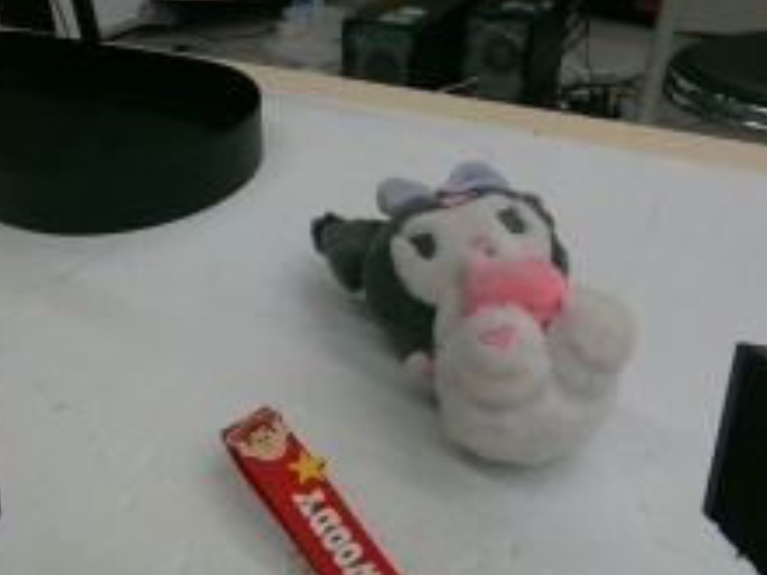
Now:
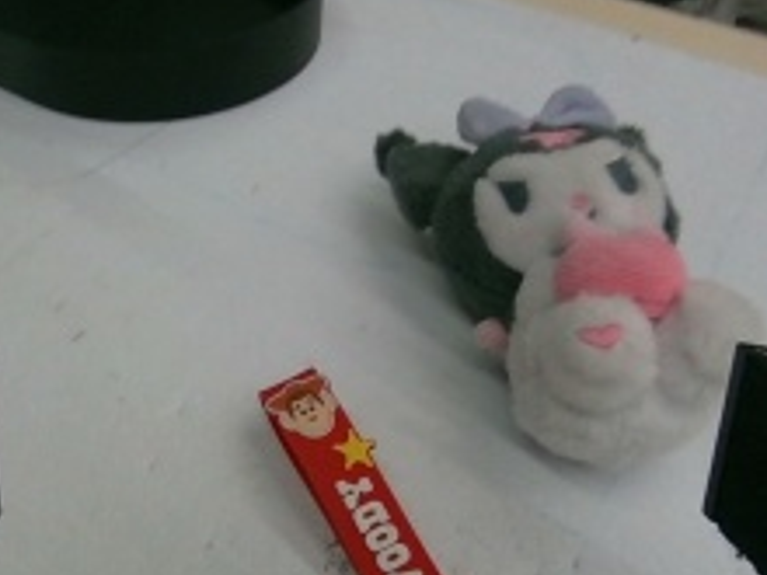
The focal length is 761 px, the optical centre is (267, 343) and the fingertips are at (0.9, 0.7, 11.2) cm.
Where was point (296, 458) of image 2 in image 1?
[255, 479]
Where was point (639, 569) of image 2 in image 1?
[570, 548]
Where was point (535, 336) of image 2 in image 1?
[450, 351]
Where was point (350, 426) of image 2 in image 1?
[301, 448]
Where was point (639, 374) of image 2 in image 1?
[534, 365]
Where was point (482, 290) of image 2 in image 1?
[408, 329]
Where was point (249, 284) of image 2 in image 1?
[210, 352]
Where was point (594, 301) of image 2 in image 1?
[490, 311]
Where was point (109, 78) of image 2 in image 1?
[78, 196]
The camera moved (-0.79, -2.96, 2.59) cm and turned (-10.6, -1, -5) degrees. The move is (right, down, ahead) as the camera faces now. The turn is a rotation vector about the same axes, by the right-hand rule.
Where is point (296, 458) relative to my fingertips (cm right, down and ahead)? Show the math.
In image 1: (255, 479)
Lens distortion: small
With the camera's turn undone = (255, 479) rotated by (10.6, 1, 5) degrees = (263, 336)
Shift in y = 336 − 458 = -122 px
Pixels from centre = 336 − 343 = -7 px
Depth = (focal length × move down − pixels from centre × move ahead) / shift = (761 × (-2.96) − (-7) × 2.59) / (-122) = (-2252.56 − (-18.13)) / (-122) = -2234.43 / (-122) = 18.3 cm
Right of the camera = (x − centre x) × depth / focal length = (296 − 267) × 18.3 / 761 = 0.7 cm
Down from the camera = (y − centre y) × depth / focal length = (458 − 343) × 18.3 / 761 = 2.8 cm
From the fingertips = (right, down, depth) − fingertips = (0.7, 2.8, 18.3) − (0.9, 0.7, 11.2) = (-0.2, 2.1, 7.1) cm
Between the fingers? no
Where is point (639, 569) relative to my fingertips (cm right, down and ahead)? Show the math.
In image 1: (570, 548)
Lens distortion: small
With the camera's turn undone = (570, 548) rotated by (10.6, 1, 5) degrees = (562, 429)
Shift in y = 429 − 569 = -140 px
Pixels from centre = 429 − 343 = 86 px
Depth = (focal length × move down − pixels from centre × move ahead) / shift = (761 × (-2.96) − 86 × 2.59) / (-140) = (-2252.56 − 222.74) / (-140) = -2475.3 / (-140) = 17.7 cm
Right of the camera = (x − centre x) × depth / focal length = (639 − 267) × 17.7 / 761 = 8.7 cm
Down from the camera = (y − centre y) × depth / focal length = (569 − 343) × 17.7 / 761 = 5.3 cm
From the fingertips = (right, down, depth) − fingertips = (8.7, 5.3, 17.7) − (0.9, 0.7, 11.2) = (7.8, 4.6, 6.5) cm
Between the fingers? no
